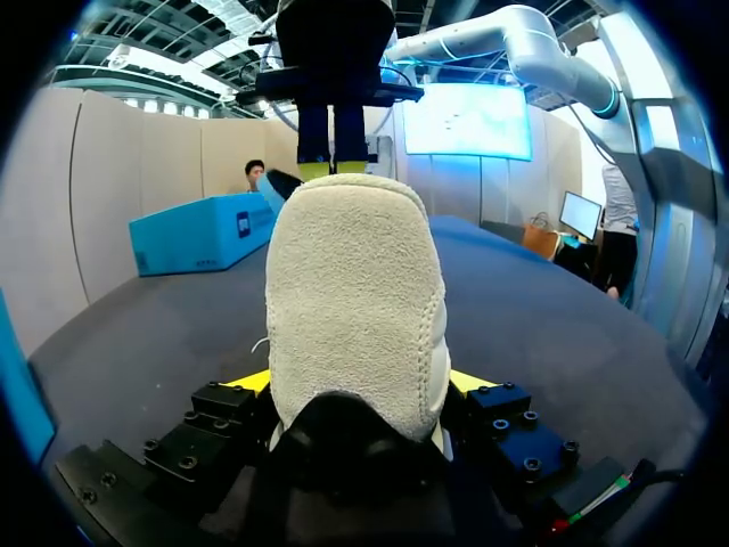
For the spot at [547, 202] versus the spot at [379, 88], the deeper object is the spot at [547, 202].
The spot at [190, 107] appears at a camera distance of 2.651 meters.
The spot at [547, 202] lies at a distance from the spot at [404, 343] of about 2.688 meters.
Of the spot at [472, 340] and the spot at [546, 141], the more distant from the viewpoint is the spot at [546, 141].
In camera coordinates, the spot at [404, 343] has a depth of 0.063 meters.
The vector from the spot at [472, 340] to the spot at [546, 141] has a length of 2.717 meters.
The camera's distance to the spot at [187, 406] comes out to 0.118 meters.
